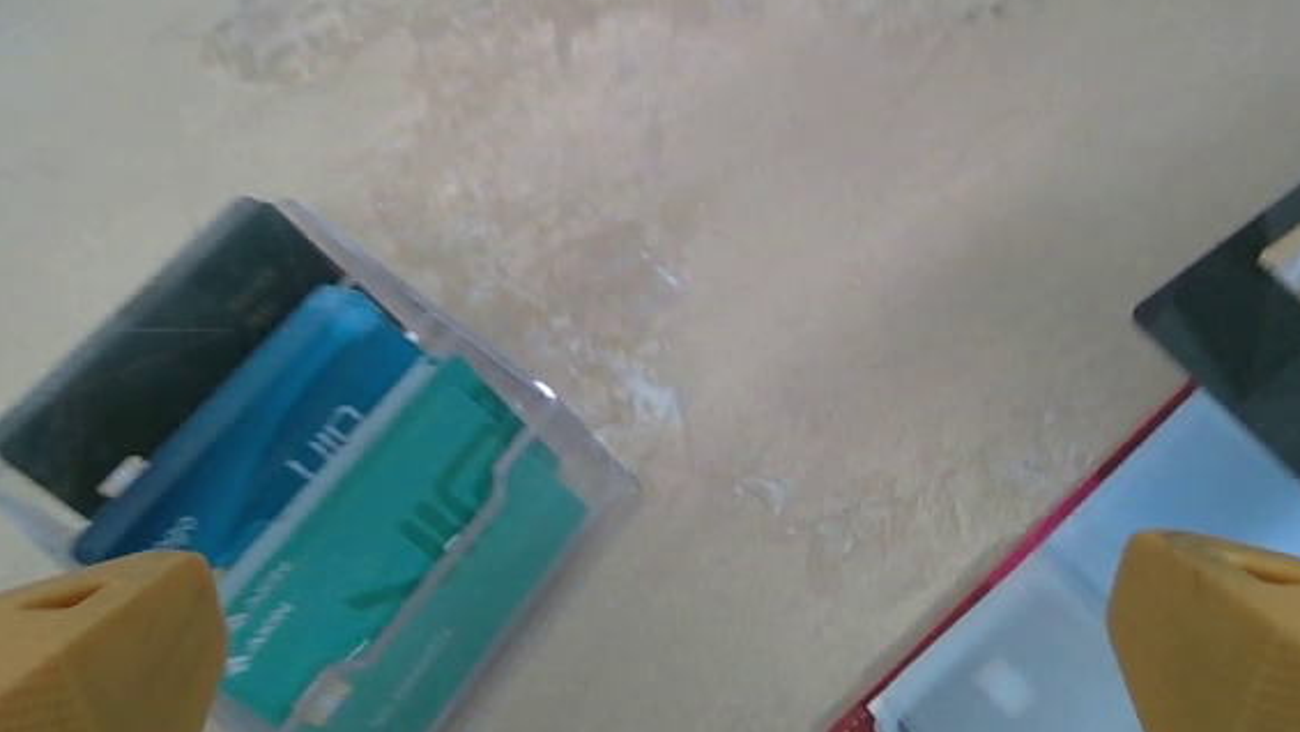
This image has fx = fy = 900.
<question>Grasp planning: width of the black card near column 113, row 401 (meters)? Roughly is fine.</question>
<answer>approx. 0.03 metres</answer>
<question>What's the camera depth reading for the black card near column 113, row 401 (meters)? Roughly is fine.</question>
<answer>approx. 0.23 metres</answer>
